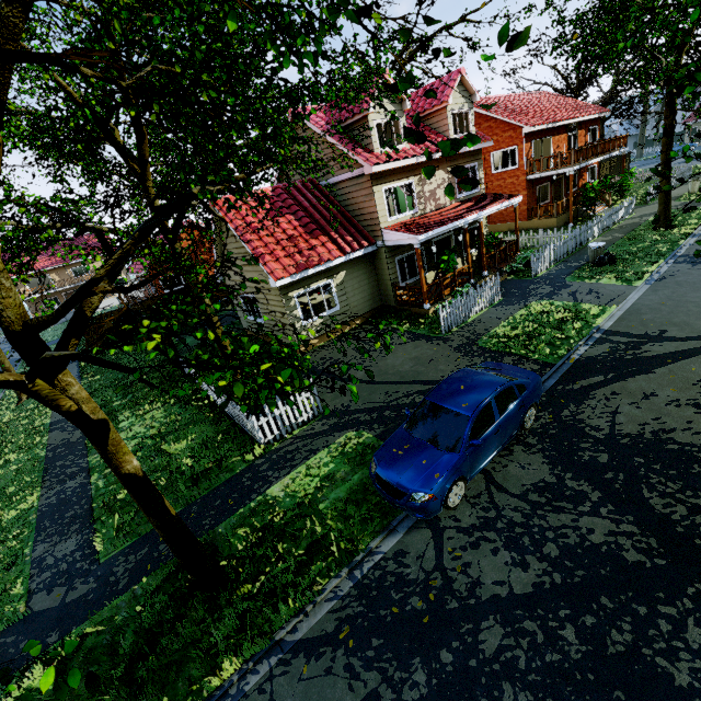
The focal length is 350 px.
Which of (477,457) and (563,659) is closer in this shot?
(563,659)

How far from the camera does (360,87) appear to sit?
10.3 meters

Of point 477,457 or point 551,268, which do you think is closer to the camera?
point 477,457

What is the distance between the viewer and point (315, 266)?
1398 cm

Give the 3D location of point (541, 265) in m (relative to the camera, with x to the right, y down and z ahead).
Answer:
(9.76, -4.33, 17.89)

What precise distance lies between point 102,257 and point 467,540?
62.5 metres

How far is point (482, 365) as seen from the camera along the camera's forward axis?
894 cm

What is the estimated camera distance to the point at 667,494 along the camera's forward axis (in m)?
5.86

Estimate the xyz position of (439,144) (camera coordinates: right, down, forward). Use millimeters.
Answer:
(350, -810, 1375)

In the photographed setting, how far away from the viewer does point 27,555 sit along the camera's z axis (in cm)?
805

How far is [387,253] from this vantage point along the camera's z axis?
15609 millimetres

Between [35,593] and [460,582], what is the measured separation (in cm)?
828

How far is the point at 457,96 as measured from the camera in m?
16.5

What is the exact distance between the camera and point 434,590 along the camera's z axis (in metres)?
5.38

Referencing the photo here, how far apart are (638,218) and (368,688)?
28432 millimetres

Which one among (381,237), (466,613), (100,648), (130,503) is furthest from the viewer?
(381,237)

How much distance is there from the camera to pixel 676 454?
6520mm

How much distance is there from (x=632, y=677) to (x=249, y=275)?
1550 centimetres

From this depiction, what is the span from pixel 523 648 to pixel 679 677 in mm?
1596

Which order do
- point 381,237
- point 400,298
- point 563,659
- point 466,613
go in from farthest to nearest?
point 400,298
point 381,237
point 466,613
point 563,659

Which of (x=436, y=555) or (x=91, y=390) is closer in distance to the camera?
(x=436, y=555)

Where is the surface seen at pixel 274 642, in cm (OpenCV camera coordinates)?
(-114, 436, 523)

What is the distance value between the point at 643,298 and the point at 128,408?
19752 mm
